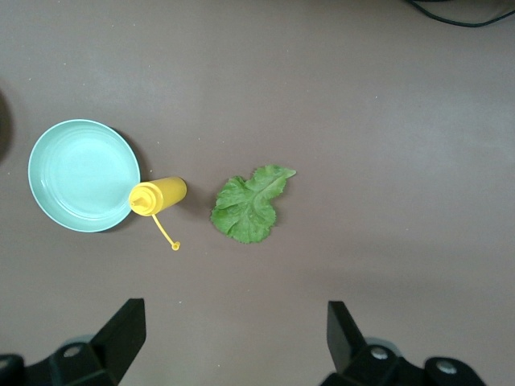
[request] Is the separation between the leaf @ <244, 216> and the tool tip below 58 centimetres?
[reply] Yes
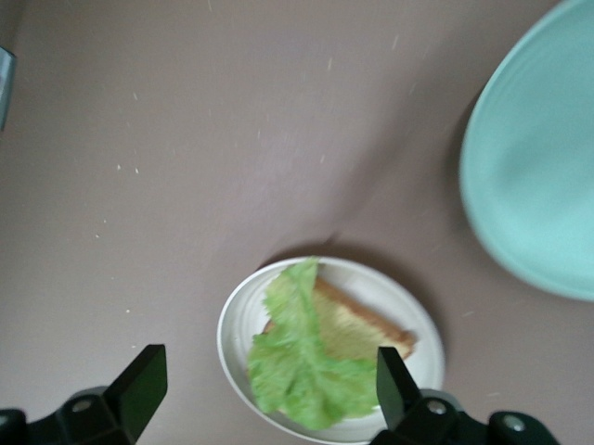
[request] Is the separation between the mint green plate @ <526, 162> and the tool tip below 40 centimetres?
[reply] Yes
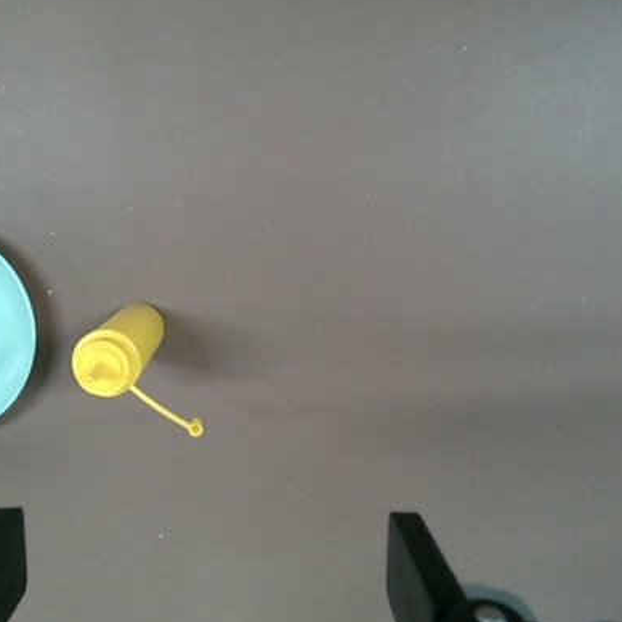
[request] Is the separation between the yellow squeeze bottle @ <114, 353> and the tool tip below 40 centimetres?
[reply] Yes
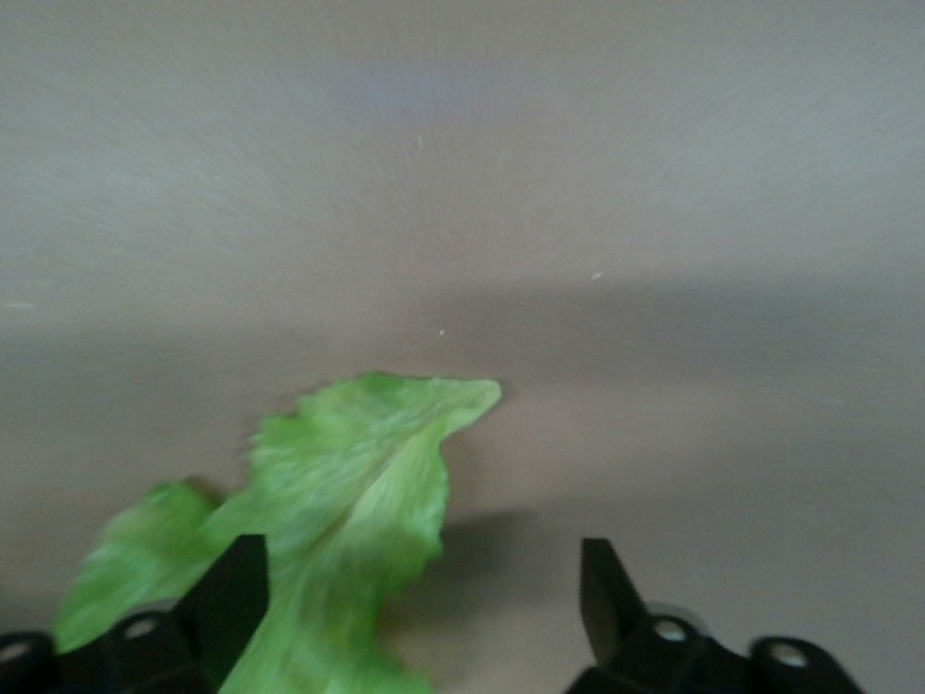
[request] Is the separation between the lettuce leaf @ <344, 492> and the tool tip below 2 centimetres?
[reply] No
